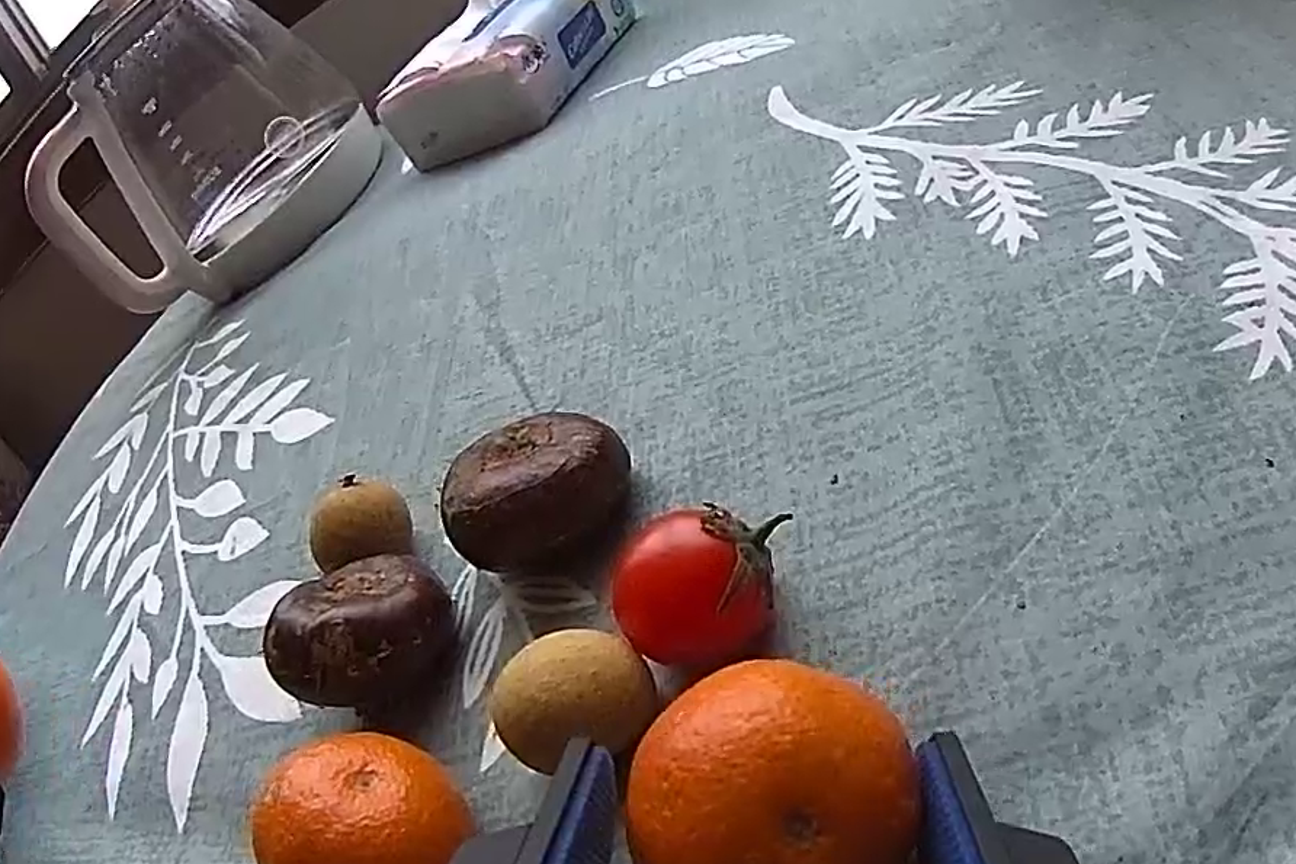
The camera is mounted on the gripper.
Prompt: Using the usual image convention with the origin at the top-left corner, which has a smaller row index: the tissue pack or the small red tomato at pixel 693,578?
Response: the tissue pack

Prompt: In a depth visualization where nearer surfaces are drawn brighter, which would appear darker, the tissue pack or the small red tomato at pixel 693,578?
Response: the tissue pack

